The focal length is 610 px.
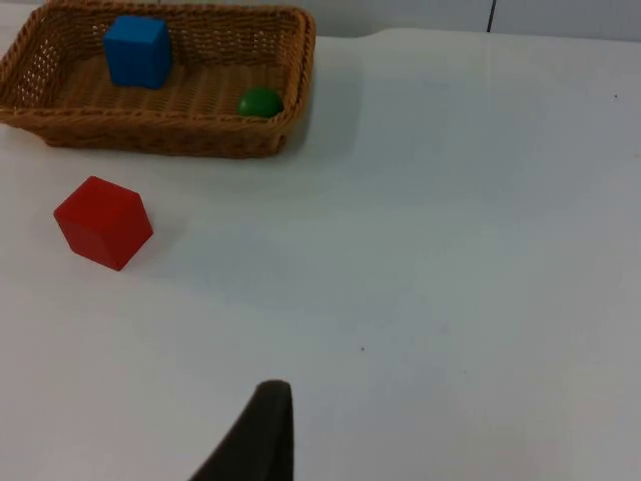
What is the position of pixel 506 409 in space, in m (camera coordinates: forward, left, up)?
(0.420, -0.128, -0.104)

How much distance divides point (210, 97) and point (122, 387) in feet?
1.066

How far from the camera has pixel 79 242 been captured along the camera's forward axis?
0.495 metres

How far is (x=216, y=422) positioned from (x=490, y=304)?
22.5cm

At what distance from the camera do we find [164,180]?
57.5 cm

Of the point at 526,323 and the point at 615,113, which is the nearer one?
the point at 526,323

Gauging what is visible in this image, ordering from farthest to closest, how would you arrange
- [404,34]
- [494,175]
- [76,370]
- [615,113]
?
1. [404,34]
2. [615,113]
3. [494,175]
4. [76,370]

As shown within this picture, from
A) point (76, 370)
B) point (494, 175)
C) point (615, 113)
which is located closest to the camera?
point (76, 370)

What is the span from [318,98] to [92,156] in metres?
0.238

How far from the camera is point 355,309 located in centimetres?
47.6

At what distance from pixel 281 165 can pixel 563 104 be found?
0.986ft

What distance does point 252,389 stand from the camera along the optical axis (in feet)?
1.423

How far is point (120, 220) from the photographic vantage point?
481mm

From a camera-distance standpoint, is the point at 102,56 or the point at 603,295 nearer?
the point at 603,295

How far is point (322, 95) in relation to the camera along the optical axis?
2.154ft

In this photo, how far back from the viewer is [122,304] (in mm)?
484

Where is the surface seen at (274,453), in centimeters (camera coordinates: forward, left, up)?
(8.6, 0.6, -2.7)

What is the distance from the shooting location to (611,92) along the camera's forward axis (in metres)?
0.649

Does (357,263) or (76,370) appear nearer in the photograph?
(76,370)

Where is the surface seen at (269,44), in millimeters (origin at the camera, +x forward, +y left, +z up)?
(657, 53, 229)

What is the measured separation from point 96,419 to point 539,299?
33.8 cm

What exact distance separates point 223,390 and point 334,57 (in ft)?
1.410

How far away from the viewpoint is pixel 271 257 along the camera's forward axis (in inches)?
20.17
